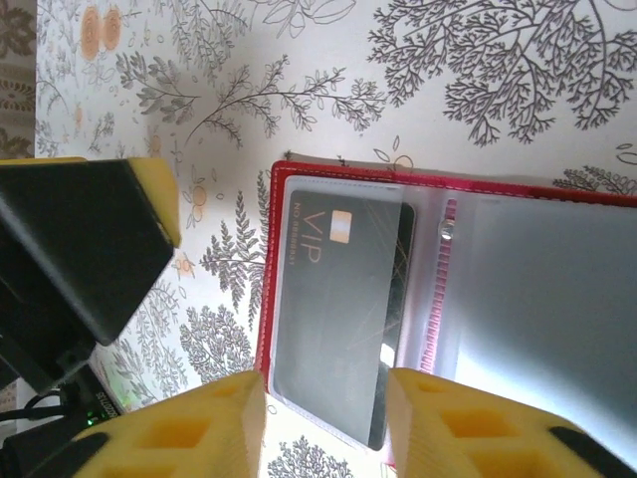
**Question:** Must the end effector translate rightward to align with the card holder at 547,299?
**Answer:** Yep

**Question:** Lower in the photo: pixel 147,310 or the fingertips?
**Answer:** The fingertips

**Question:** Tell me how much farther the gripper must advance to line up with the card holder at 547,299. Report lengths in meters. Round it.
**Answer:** 0.02 m

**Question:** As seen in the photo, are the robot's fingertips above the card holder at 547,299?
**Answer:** Nope

